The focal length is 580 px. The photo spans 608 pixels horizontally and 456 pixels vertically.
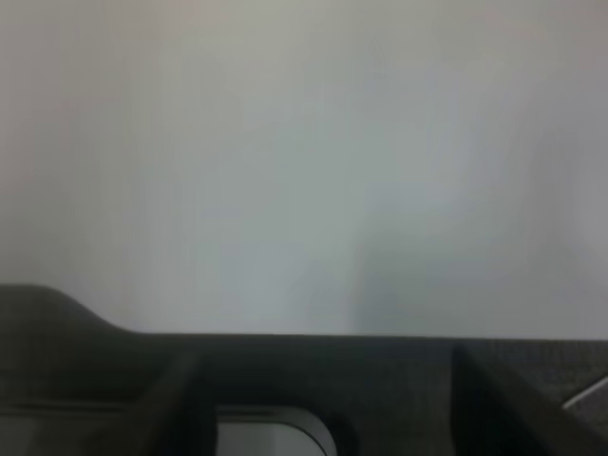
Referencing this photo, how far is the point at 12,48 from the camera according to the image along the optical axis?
33.2 centimetres

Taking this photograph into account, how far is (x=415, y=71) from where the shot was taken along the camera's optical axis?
0.310 meters

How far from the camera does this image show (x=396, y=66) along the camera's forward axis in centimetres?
31.2

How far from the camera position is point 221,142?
31.7 cm

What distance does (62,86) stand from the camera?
327 mm

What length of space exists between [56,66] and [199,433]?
0.963 ft

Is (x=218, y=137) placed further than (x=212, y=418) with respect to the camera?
Yes

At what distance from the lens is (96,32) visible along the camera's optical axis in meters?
0.328

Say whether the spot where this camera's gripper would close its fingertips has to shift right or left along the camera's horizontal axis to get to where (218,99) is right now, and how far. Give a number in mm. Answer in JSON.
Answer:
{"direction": "left", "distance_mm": 51}

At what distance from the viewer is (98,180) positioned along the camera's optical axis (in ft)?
1.053

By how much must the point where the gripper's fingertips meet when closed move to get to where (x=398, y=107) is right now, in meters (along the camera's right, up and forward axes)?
(0.047, 0.094, 0.189)

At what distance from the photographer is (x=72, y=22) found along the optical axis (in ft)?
1.083

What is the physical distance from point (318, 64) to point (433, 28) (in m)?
0.064

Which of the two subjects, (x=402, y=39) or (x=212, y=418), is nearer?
(x=212, y=418)

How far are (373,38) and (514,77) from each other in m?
0.077

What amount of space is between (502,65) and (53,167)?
24.9 cm

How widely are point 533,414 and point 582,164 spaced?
0.246 m

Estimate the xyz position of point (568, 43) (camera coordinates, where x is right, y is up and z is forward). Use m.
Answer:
(0.137, 0.097, 0.305)

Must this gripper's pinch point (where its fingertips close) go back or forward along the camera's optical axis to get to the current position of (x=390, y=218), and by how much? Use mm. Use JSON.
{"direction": "forward", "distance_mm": 184}

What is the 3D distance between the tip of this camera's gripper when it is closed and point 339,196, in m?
0.194

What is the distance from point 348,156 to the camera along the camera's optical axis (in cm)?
30.9

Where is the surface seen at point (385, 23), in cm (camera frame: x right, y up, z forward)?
(4.3, 11.1, 31.5)

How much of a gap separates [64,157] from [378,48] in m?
0.182

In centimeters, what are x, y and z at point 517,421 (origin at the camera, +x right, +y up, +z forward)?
(3.1, -2.8, 8.6)
